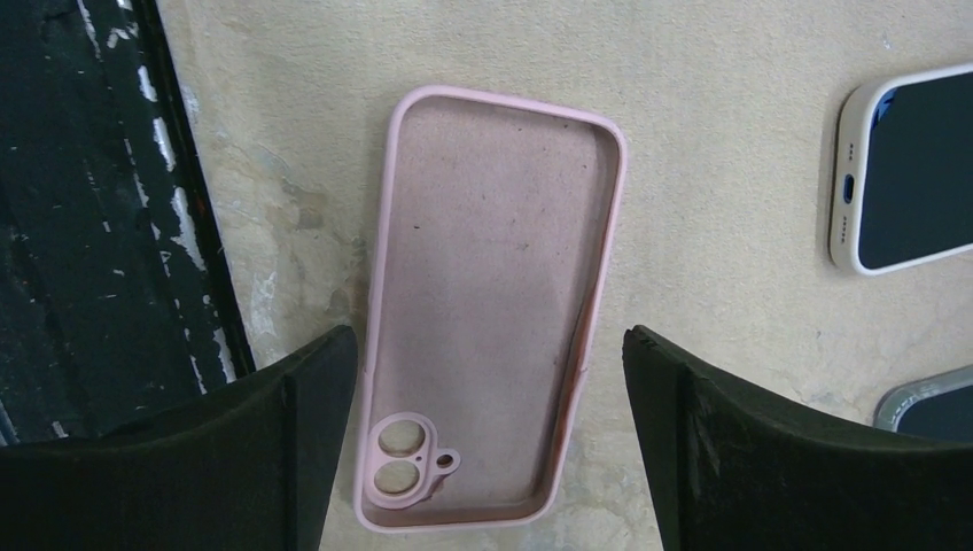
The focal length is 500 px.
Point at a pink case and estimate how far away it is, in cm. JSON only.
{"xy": [505, 165], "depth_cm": 15.9}
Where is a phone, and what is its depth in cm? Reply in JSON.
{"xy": [903, 157], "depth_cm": 18.5}
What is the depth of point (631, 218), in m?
0.177
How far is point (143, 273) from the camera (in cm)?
13.9
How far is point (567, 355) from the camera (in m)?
0.187
